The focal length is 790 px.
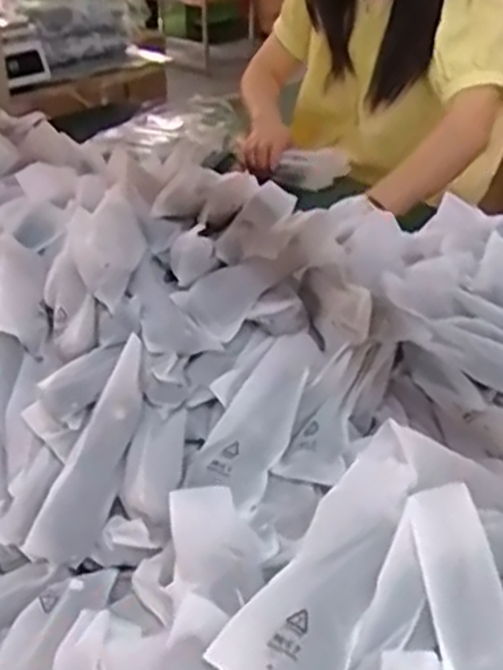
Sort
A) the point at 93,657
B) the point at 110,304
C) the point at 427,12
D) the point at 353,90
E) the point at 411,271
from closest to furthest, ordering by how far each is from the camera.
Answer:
the point at 93,657, the point at 110,304, the point at 411,271, the point at 427,12, the point at 353,90

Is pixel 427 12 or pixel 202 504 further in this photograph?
pixel 427 12

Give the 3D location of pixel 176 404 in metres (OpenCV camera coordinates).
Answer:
(-0.053, 0.049, 0.555)

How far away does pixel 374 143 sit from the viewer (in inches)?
49.83

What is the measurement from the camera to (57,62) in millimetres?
1578

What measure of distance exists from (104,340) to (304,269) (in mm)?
183

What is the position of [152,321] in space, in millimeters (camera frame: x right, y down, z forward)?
(-73, -10, 576)

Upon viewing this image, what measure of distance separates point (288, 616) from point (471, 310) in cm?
29.4

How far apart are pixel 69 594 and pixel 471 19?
95.1cm

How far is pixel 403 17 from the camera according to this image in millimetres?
1151

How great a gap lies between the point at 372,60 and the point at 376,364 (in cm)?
78.0

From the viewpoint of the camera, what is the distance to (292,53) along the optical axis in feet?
4.733

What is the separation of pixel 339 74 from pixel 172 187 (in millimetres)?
770

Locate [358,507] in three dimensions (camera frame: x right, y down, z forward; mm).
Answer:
(60, 98, 462)

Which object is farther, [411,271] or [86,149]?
[86,149]

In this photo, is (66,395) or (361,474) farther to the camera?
(66,395)

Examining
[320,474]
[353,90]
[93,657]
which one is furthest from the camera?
[353,90]

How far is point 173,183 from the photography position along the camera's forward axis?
647mm

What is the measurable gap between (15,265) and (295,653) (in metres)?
0.406

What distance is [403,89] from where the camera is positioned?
3.913 ft

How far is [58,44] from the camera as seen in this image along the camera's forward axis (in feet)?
5.096

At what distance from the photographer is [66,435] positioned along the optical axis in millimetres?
539

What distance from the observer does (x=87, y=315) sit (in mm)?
590
